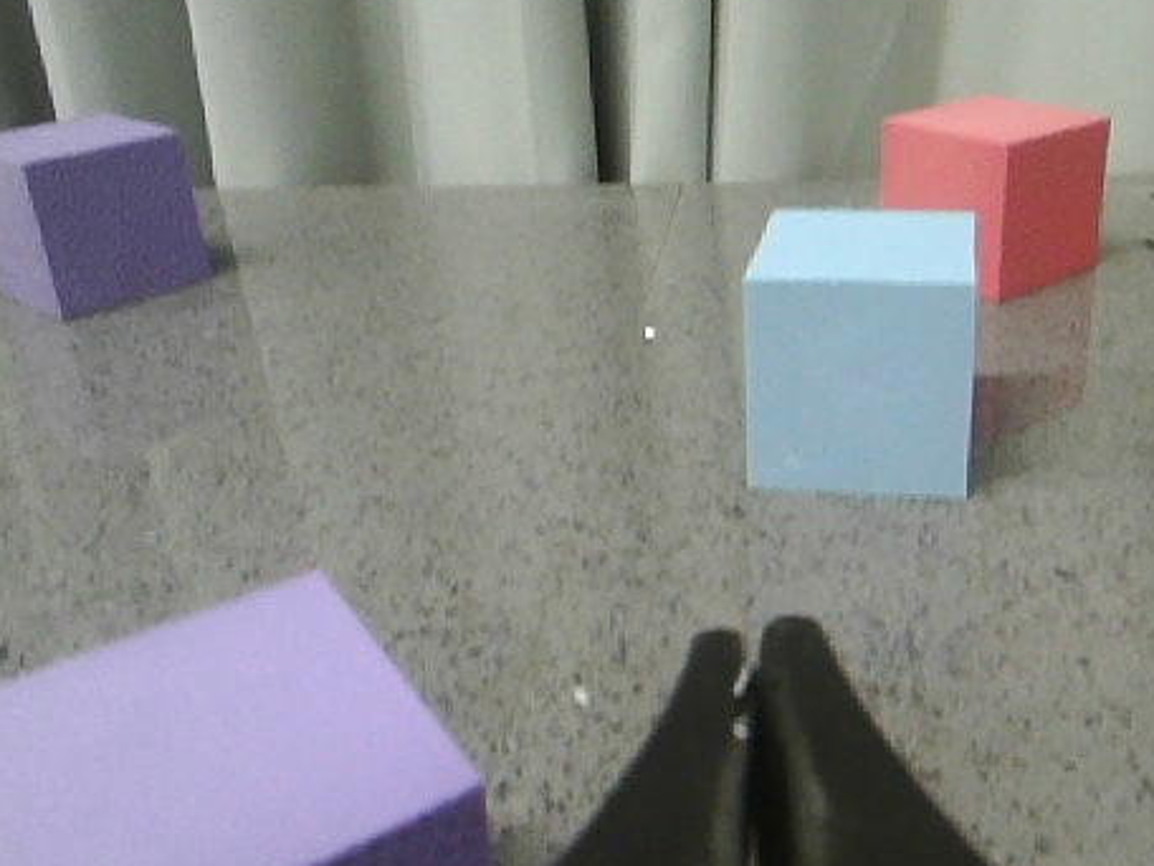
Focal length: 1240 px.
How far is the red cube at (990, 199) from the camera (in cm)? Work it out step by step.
Real span ~ 8.4 cm
Edges: (882, 190), (1101, 209)
Span in pixels = sqrt((1101 - 882)**2 + (209 - 190)**2) = 220 px
Distance from the camera = focal length * real span / span in pixels = 1240 * 8.4 / 220 = 47.3 cm
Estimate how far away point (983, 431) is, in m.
0.368
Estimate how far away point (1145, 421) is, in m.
0.371
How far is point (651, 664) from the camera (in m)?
0.270
